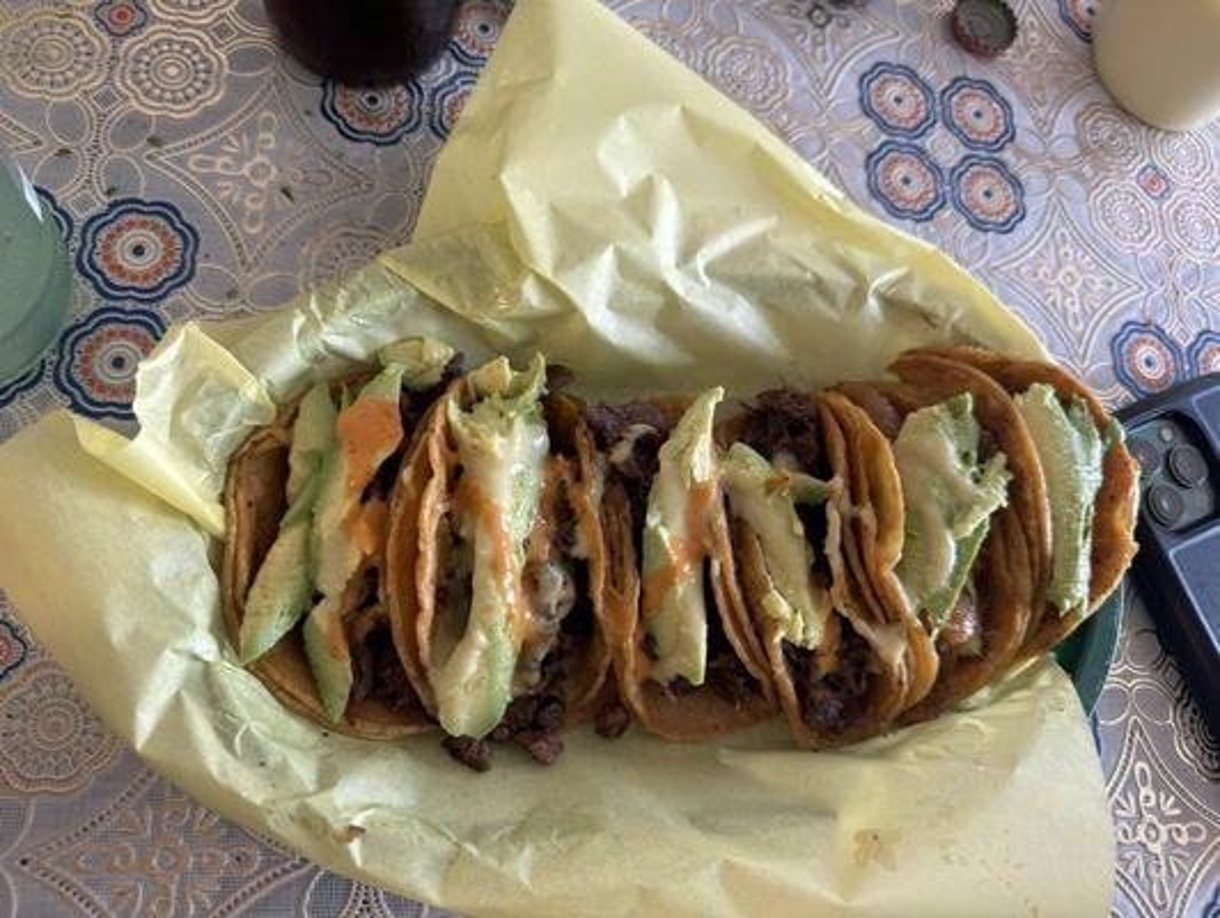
Measure longest side of the taco at <496, 568>. Roughly is fine. Reply in plain English.
I'd guess 138 mm.
What length does the avocado slice at <491, 538> have? Roughly is fine. Reply in plain English.
It's 126 mm long.
I'm about to grab the folded tortilla shell at <432, 545>. How wide is it? Roughly is fine. Reply in plain English.
Just about 72 mm.
The taco at <496, 568>: how wide? Roughly is fine. Reply in plain English.
70 mm or so.
Depth of the folded tortilla shell at <432, 545> from the viewer? Roughly is fine. Reply in plain English.
568 mm.
